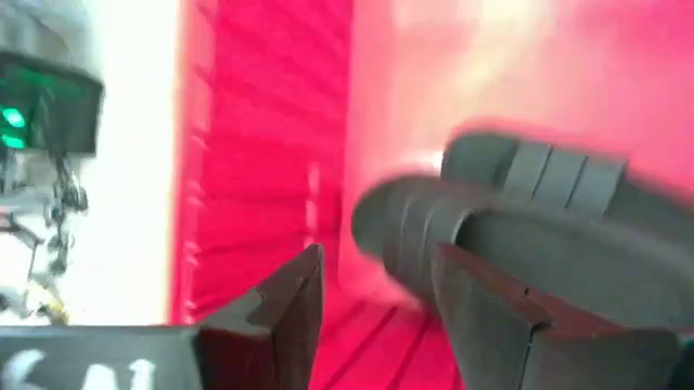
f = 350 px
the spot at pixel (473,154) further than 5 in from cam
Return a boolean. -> True
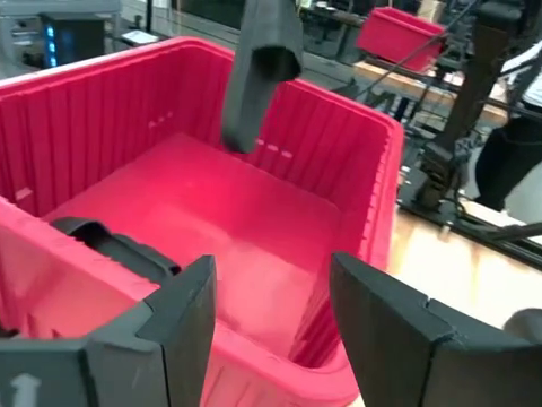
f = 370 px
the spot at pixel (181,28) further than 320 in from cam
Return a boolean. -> False
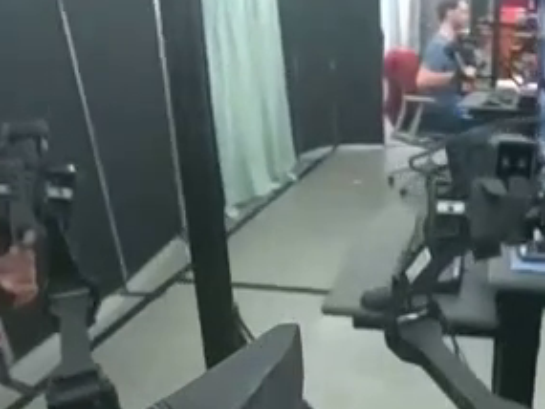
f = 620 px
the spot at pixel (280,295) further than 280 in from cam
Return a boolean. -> False
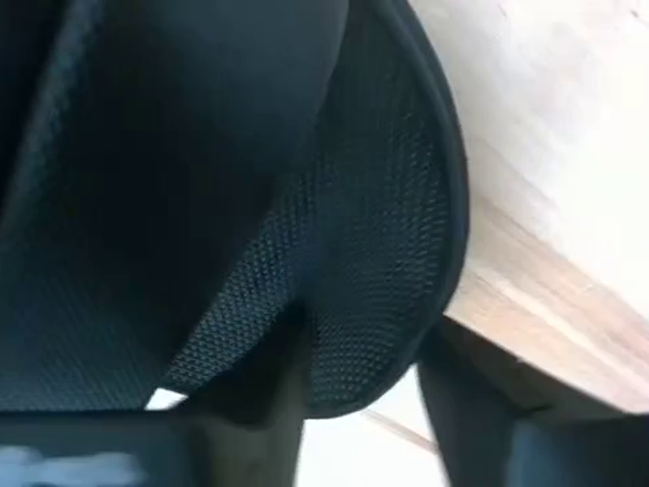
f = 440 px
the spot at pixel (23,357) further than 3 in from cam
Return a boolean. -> True
